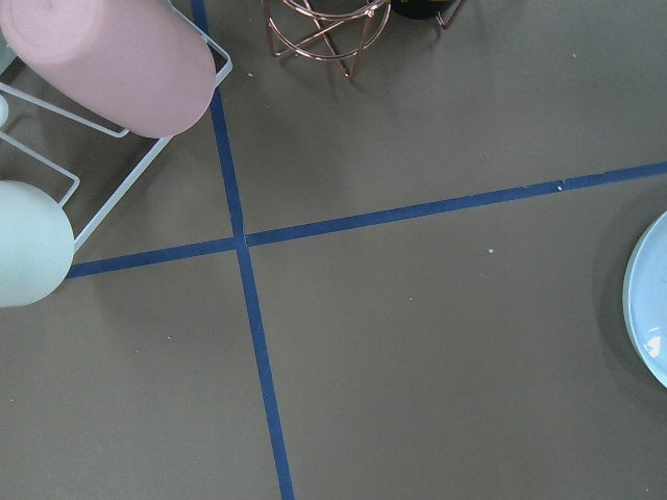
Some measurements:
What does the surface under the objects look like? It is a plain, dull grey-brown surface marked with crossing strips of blue tape and a few small specks.
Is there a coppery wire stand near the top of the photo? Yes, there is.
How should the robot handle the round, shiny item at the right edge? Grip it gently by the rim and keep it level, in case it is breakable.
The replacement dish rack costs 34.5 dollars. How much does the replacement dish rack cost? 34.5 dollars
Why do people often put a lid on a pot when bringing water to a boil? The lid traps heat, so the water boils sooner.
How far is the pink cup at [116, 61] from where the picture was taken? About 237 millimetres from the camera.
